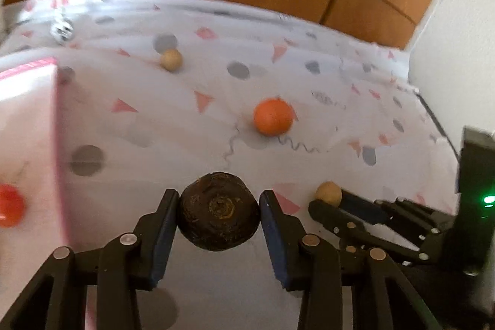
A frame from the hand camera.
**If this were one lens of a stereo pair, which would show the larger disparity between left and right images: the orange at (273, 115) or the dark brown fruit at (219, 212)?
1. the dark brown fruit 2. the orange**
1.

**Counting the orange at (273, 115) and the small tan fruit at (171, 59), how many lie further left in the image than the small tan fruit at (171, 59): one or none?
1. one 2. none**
2.

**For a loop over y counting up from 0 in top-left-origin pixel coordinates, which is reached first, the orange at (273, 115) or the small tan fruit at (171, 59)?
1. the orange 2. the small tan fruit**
2.

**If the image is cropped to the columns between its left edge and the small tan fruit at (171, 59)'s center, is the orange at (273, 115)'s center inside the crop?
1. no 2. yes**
1.

